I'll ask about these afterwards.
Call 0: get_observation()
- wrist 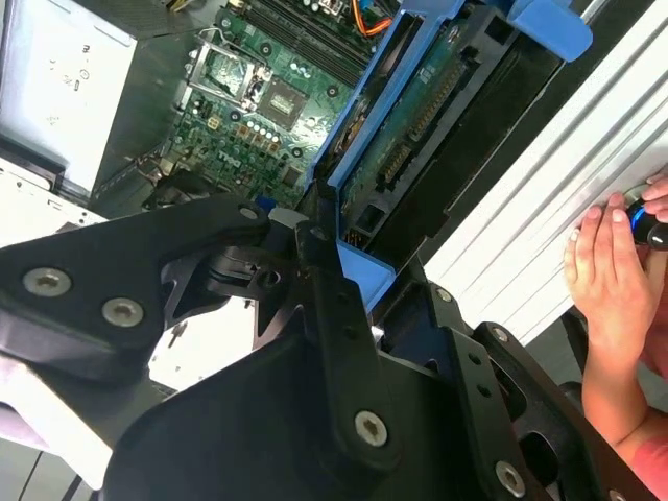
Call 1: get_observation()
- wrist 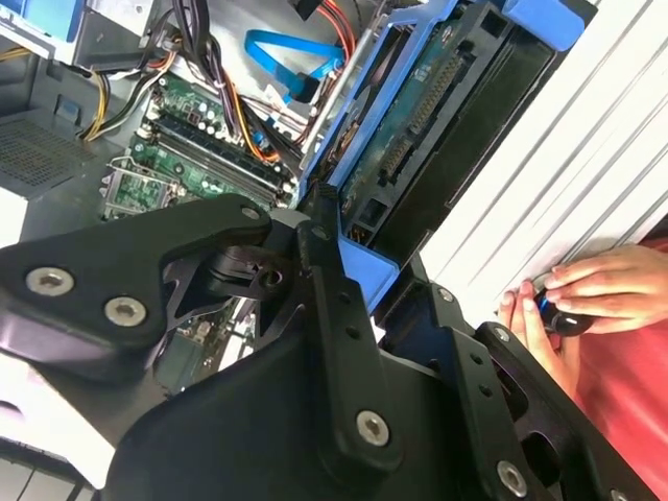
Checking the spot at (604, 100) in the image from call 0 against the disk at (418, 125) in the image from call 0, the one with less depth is the disk at (418, 125) in the image from call 0.
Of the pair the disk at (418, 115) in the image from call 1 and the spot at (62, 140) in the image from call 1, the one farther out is the spot at (62, 140) in the image from call 1.
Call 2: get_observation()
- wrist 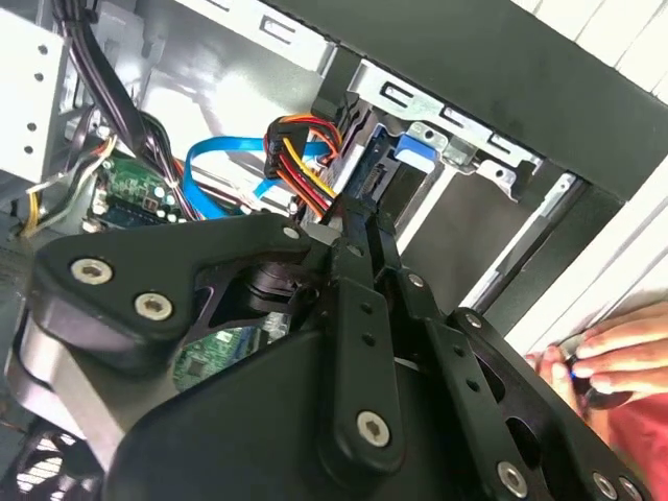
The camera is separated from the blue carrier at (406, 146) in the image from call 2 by 169 millimeters.
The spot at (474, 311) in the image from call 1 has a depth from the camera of 523 millimeters.
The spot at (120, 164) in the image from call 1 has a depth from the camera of 420 millimeters.
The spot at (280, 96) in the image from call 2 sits 312 millimeters from the camera.
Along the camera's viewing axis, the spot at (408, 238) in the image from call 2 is 195 millimeters out.
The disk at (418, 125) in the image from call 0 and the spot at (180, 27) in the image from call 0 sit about 316 millimeters from each other.
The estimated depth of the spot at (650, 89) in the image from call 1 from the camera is 401 millimeters.
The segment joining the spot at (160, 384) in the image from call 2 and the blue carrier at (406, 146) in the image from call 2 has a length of 132 millimeters.
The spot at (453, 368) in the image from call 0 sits 93 millimeters from the camera.
